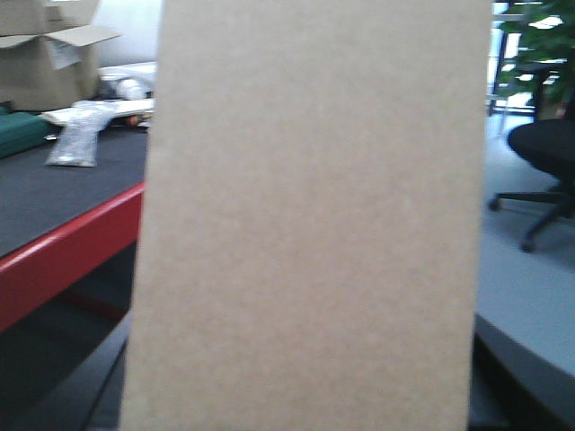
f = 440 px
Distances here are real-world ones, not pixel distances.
> Estimate the distance that separates pixel (461, 164) and pixel (367, 118).
approx. 1.7 cm
> I'd like the distance from the camera to the box @ (305, 225).
approx. 7.1 cm
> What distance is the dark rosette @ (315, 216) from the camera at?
not visible
